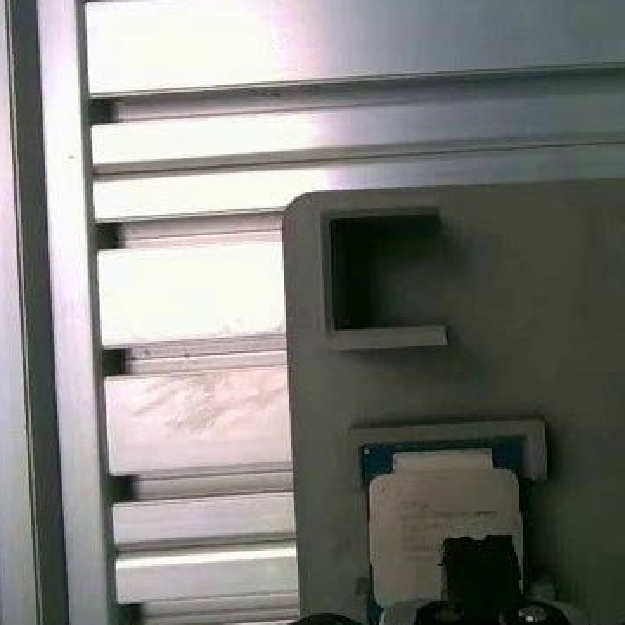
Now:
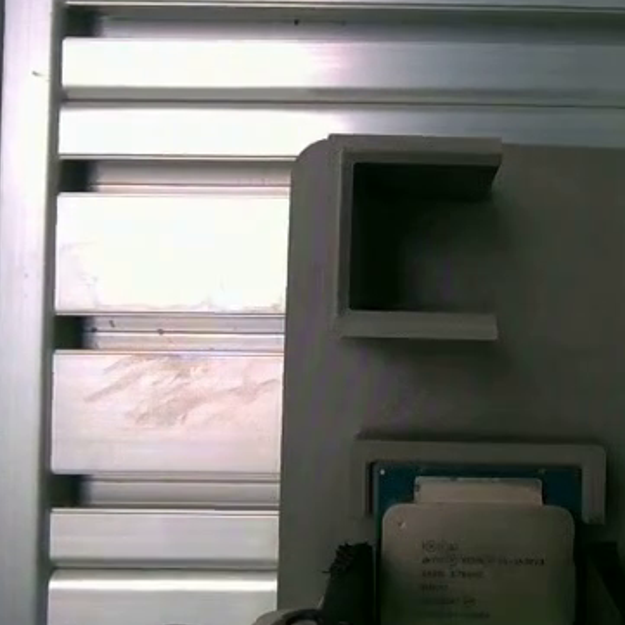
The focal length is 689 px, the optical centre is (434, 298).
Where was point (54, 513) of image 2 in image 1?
[115, 507]
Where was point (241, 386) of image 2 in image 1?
[257, 395]
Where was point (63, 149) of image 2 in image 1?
[98, 215]
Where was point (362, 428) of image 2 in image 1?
[353, 420]
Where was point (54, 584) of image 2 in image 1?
[120, 564]
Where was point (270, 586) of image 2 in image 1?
[291, 552]
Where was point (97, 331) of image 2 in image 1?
[136, 359]
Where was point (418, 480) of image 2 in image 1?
[395, 456]
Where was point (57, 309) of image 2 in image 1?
[104, 344]
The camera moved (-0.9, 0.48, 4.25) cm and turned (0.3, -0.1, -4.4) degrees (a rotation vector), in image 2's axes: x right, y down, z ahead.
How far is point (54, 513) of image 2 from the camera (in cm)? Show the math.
Same point in image 1: (115, 507)
Lens distortion: small
With the camera's turn undone = (115, 507) rotated by (-0.3, 0.1, 4.4) degrees = (101, 486)
Shift in x = 101 − 54 = 47 px
Pixels from centre = 101 − 434 = -333 px
Depth = (focal length × move right − pixels from centre × move ahead) ÷ shift = (689 × (-0.9) − (-333) × 4.25) ÷ 47 = (-620.1 − (-1415.25)) ÷ 47 = 795.15 ÷ 47 = 16.9 cm
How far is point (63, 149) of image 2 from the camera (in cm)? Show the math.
Same point in image 1: (98, 215)
Lens distortion: small
With the camera's turn undone = (98, 215) rotated by (-0.3, 0.1, 4.4) degrees = (107, 193)
Shift in x = 107 − 63 = 44 px
Pixels from centre = 107 − 434 = -327 px
Depth = (focal length × move right − pixels from centre × move ahead) ÷ shift = (689 × (-0.9) − (-327) × 4.25) ÷ 44 = (-620.1 − (-1389.75)) ÷ 44 = 769.65 ÷ 44 = 17.5 cm
